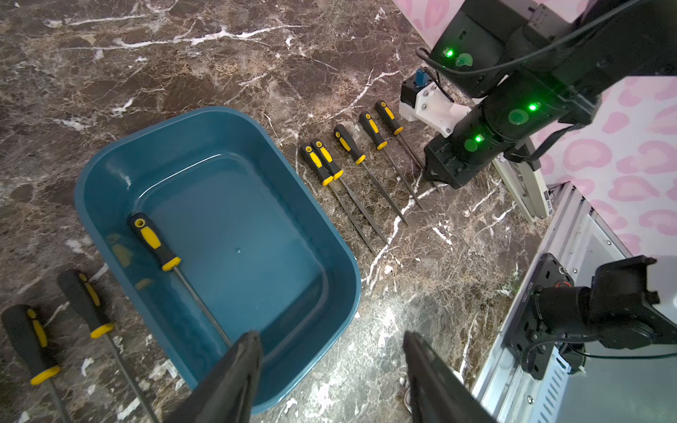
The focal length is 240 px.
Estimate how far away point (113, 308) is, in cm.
22.2
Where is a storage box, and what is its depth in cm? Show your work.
Location: (106, 172)
Edge pixels: (139, 131), (307, 373)
Apparent span = sqrt((307 - 139)^2 + (373 - 131)^2) = 295 px
Actual span ≈ 24.7 cm
Distance = focal length * actual span / apparent span = 240 * 24.7 / 295 = 20.1 cm
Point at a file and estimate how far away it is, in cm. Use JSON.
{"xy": [156, 239], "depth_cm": 23.4}
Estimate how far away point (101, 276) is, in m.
0.226
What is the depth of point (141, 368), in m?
0.217
